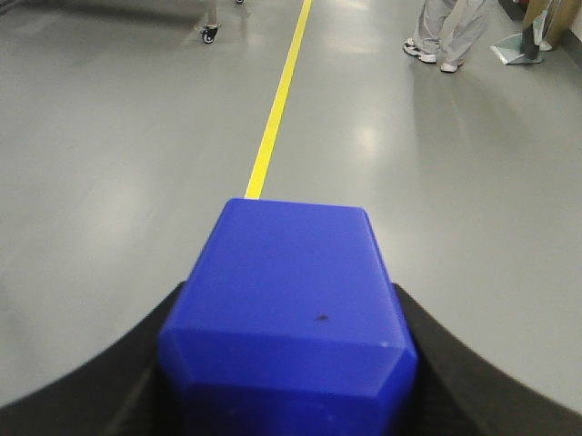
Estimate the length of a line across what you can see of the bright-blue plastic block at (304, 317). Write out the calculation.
Physical span ≈ 4.5 cm
Endpoints: (168, 317), (404, 317)
Span in pixels = 404 − 168 = 236 px
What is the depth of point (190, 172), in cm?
176.1
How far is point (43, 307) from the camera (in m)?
1.27
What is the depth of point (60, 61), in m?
2.39
